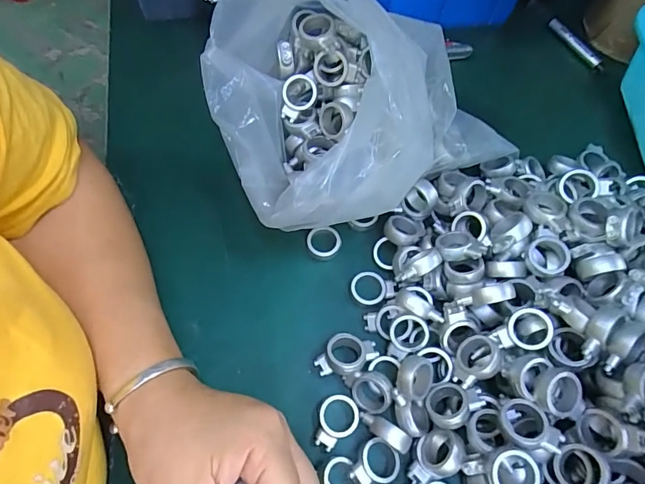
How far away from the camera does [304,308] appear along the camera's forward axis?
0.313m

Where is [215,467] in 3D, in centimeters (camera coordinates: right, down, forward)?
(-4.9, 10.4, 19.5)

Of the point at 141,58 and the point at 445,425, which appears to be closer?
the point at 445,425

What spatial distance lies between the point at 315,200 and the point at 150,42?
0.893 ft

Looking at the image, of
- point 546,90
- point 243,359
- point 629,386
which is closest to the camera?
point 629,386

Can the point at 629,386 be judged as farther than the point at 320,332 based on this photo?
No

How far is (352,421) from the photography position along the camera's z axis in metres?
0.272

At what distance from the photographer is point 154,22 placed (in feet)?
1.426

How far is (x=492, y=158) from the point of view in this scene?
33.9cm

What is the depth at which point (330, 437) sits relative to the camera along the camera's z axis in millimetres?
268

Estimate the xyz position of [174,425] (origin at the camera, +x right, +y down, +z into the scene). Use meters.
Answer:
(-0.070, 0.087, 0.201)

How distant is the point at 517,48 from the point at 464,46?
2.38 inches

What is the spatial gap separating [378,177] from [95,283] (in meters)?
0.182

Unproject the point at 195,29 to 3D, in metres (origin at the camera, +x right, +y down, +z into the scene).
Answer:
(-0.128, -0.213, 0.426)

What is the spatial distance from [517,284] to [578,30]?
306mm

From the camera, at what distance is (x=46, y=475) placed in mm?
187

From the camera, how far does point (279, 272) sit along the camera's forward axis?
0.326 metres

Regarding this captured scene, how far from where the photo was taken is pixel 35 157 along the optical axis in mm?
230

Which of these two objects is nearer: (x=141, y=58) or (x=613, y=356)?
(x=613, y=356)

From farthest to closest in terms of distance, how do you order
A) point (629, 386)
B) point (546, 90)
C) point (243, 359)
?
point (546, 90)
point (243, 359)
point (629, 386)

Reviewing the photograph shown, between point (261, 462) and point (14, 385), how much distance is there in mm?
110

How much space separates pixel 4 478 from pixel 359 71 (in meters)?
0.298

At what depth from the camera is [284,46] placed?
11.78 inches
